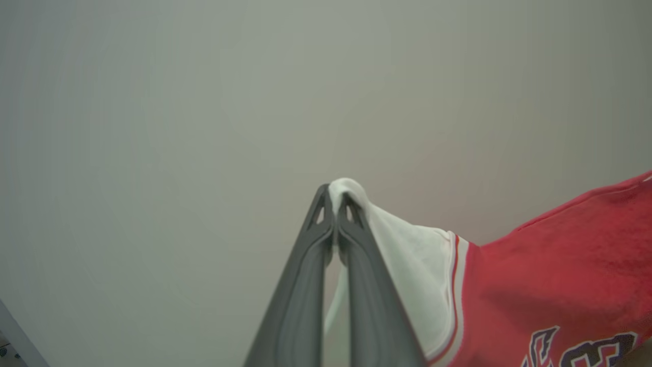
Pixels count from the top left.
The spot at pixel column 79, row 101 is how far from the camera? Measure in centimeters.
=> 35.3 centimeters
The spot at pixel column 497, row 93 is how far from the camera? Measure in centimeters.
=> 40.8 centimeters
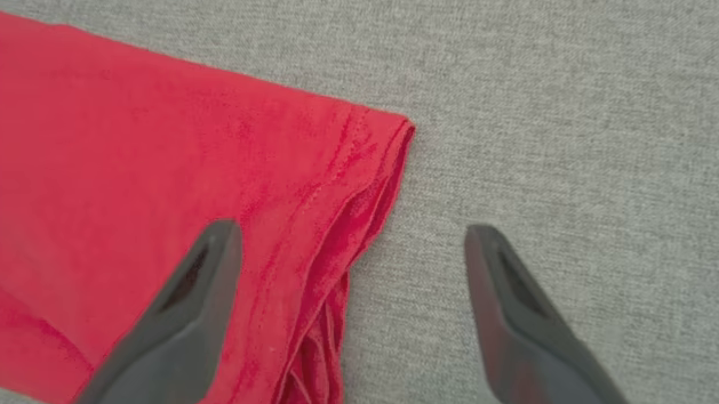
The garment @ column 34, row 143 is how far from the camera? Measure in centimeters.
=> 21.0 centimeters
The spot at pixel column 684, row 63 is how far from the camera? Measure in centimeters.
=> 17.9 centimeters
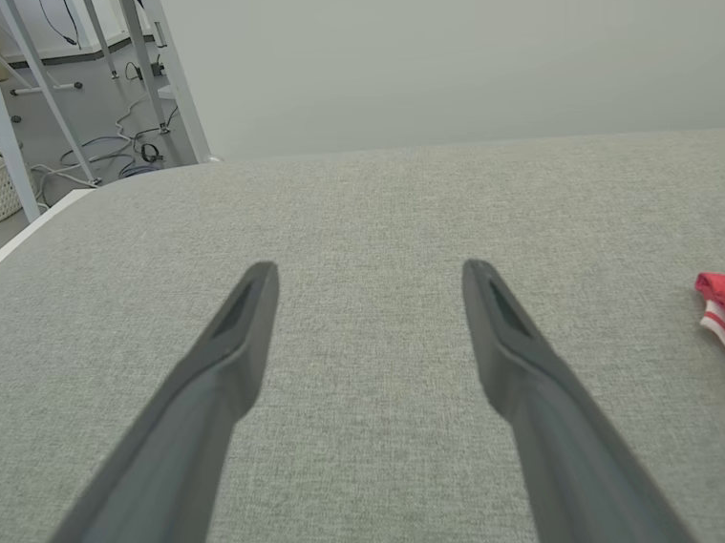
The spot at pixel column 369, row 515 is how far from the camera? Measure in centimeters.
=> 18.8 centimeters
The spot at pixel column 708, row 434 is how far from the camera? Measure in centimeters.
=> 19.2 centimeters
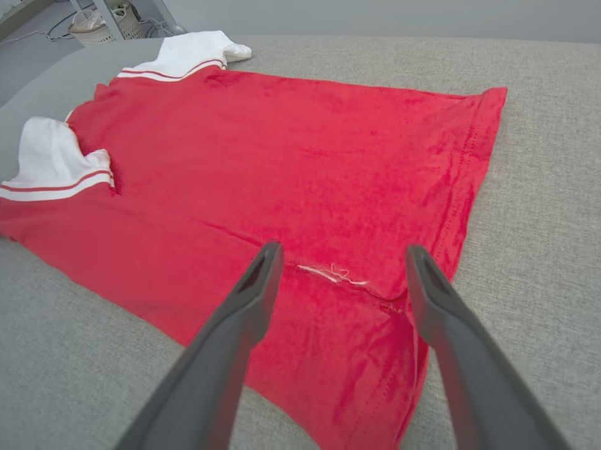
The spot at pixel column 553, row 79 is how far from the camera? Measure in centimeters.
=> 22.8 centimeters
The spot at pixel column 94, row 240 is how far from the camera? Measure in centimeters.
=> 26.3 centimeters
